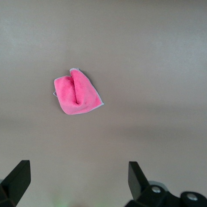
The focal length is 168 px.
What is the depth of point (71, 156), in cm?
63.0
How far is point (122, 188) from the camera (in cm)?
66.8
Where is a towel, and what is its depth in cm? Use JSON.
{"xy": [77, 92], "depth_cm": 51.2}
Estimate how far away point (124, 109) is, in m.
0.591
